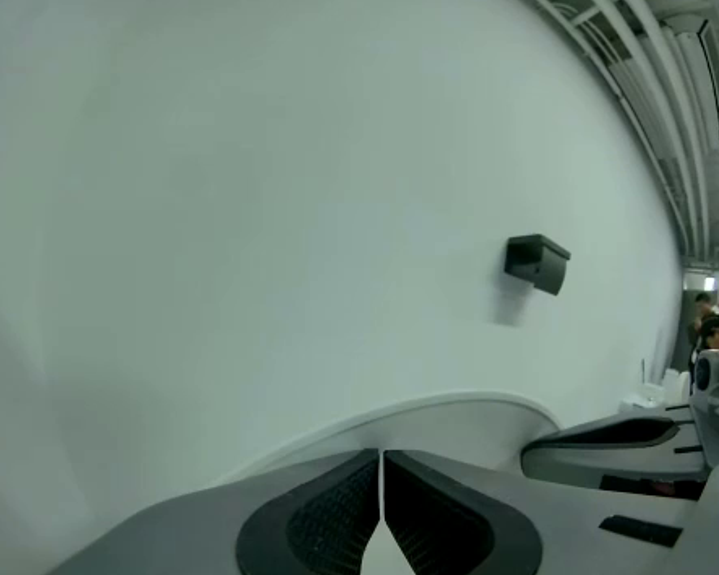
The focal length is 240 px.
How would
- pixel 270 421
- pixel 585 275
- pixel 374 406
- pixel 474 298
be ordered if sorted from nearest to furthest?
pixel 270 421 < pixel 374 406 < pixel 474 298 < pixel 585 275

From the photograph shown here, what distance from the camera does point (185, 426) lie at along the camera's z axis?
372 mm

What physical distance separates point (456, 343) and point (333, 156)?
0.496m

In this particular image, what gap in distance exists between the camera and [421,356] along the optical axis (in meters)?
0.532

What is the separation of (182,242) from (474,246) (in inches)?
24.16

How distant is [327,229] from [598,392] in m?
1.508

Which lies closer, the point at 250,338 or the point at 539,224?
the point at 250,338

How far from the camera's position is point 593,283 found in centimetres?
79.3

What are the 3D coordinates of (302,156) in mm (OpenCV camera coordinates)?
(-106, -246, 444)

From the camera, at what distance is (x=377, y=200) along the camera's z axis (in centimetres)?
49.1

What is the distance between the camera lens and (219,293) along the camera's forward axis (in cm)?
40.1

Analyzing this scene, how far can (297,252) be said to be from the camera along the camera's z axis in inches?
17.49

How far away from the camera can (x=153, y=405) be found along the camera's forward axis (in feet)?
1.158

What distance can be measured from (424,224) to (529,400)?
69.5 centimetres

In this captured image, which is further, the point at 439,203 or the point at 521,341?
the point at 521,341

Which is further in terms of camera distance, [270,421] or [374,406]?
[374,406]

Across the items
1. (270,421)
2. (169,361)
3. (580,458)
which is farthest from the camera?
(270,421)

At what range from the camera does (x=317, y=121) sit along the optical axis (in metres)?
0.450

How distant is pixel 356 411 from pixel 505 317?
0.478m

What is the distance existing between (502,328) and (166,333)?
780mm

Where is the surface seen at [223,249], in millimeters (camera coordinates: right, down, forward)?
(-234, -71, 403)

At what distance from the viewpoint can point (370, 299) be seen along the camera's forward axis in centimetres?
49.0

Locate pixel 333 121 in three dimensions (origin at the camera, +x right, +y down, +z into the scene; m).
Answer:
(-0.054, -0.334, 0.460)
